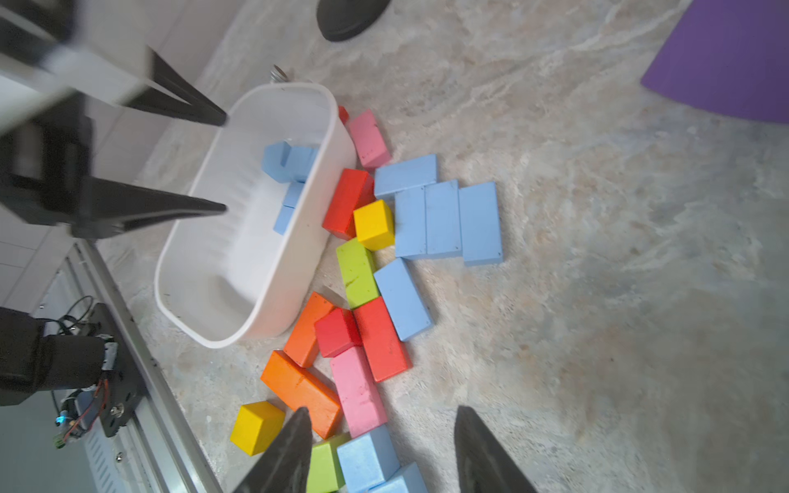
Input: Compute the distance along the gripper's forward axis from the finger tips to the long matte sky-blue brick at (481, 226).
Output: 150 mm along the approach axis.
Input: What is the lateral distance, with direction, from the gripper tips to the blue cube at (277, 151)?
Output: Probably 123 mm left.
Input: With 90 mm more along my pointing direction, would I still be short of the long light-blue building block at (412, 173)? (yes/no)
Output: yes
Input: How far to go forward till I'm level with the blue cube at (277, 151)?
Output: Around 274 mm to go.
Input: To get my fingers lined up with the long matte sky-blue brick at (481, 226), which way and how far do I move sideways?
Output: That's 78 mm right.
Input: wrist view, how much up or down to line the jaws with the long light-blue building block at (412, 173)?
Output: 40 mm up.
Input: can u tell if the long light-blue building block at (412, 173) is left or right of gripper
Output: That's right.
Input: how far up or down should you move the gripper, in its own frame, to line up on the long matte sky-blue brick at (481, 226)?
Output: Shift 11 mm up to line up.
